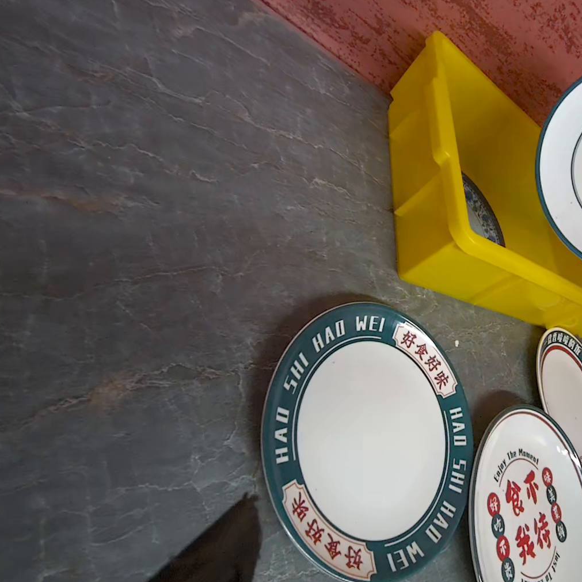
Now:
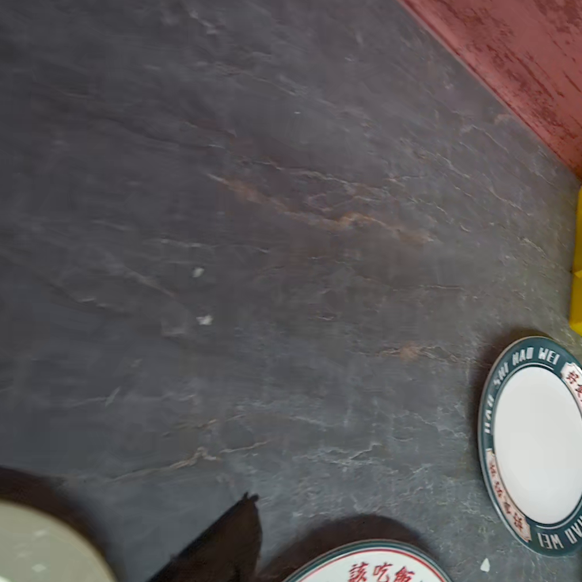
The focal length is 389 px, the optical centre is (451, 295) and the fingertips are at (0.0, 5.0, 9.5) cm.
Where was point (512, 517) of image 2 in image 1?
[344, 556]
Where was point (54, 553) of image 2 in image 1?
out of view
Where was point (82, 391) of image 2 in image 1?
out of view
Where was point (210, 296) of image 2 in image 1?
out of view
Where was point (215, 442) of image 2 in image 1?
out of view
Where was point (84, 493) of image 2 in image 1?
out of view
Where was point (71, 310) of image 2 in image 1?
out of view
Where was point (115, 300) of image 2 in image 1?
out of view
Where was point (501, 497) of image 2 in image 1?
[320, 539]
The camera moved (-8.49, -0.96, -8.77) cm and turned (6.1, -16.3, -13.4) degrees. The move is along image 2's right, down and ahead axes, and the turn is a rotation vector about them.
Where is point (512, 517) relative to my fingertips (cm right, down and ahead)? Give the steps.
Same point in image 1: (344, 556)
Lens distortion: small
Without the rotation = (344, 556) rotated by (-6.1, 16.3, 13.4) degrees = (390, 582)
Disparity in x = 390 - 512 = -122 px
Pixels from centre = 390 - 451 = -61 px
Depth = (focal length * move right - pixels from centre * move ahead) / disparity = (389 * (-8.49) - (-61) * (-8.77)) / (-122) = (-3302.61 - 534.97) / (-122) = -3837.58 / (-122) = 31.5 cm
Right of the camera ~ 5.0 cm
Down from the camera ~ 16.9 cm
Offset = (right, down, depth) - fingertips = (5.0, 16.9, 31.5) - (0.0, 5.0, 9.5) = (5.0, 11.9, 22.0) cm
Is that point where the fingertips would close? no
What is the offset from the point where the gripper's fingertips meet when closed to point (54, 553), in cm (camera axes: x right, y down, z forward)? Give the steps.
Same point in image 1: out of view, so can't triangulate
Estimated depth ~ 16.9 cm
Right of the camera ~ -17.4 cm
Down from the camera ~ 10.6 cm
Offset = (right, down, depth) - fingertips = (-17.4, 10.6, 16.9) - (0.0, 5.0, 9.5) = (-17.4, 5.6, 7.4) cm
Is that point where the fingertips would close? no
